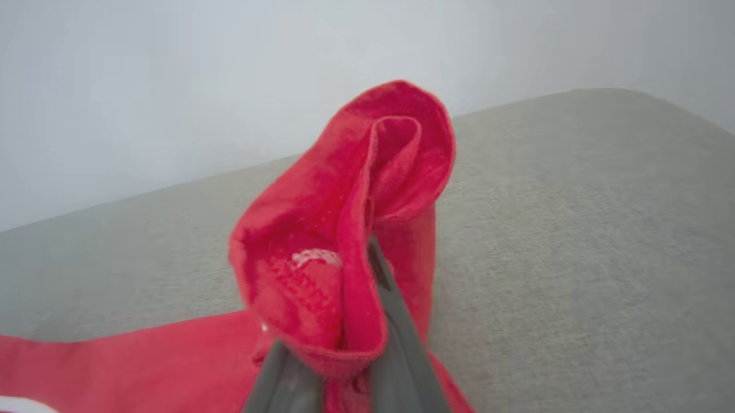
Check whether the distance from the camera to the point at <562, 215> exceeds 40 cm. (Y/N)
N.
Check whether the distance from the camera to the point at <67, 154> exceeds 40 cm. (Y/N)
Y.
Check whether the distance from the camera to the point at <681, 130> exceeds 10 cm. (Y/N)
Y.
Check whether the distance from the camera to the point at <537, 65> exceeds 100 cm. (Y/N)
N.
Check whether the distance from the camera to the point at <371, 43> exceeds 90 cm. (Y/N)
N.
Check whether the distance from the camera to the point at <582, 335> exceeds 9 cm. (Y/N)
Y.
